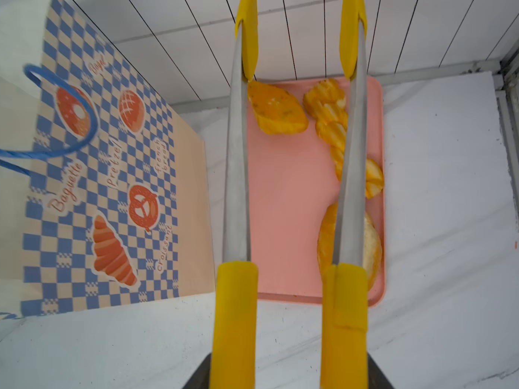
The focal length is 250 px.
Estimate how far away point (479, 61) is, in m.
0.442
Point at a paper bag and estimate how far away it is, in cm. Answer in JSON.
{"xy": [96, 193], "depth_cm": 25.4}
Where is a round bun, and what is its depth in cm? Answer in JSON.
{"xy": [374, 243], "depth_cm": 35.2}
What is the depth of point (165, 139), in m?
0.382
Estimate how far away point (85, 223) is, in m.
0.239
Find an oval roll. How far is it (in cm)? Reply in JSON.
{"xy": [276, 110], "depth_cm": 42.1}
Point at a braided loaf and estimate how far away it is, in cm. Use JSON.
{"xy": [330, 115], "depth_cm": 43.1}
